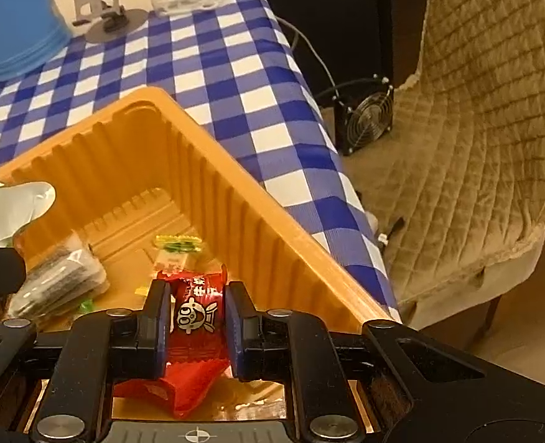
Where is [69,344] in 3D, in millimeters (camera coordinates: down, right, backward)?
(23, -36, -78)

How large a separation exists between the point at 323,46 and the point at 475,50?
1.399ft

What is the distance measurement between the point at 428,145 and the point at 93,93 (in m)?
0.567

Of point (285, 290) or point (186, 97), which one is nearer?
point (285, 290)

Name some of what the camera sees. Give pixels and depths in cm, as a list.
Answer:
- small red candy packet [195,308]: 13.2 cm
- quilted tan chair [528,50]: 55.4 cm

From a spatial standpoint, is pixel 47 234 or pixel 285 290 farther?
pixel 47 234

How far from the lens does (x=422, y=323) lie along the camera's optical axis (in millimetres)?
729

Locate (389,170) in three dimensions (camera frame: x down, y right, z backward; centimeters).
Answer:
(-8.2, 19.6, -75.7)

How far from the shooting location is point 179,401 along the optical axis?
0.669 ft

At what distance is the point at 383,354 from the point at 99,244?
10.59 inches

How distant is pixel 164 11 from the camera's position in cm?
52.7

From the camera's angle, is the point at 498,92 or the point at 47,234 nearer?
the point at 47,234

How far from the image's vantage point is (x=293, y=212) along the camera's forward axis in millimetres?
308

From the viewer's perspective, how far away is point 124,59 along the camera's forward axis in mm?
479

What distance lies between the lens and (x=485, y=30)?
2.072 ft

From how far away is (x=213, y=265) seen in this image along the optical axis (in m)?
0.288

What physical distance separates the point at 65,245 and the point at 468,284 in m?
0.609

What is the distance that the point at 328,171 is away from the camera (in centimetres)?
32.8
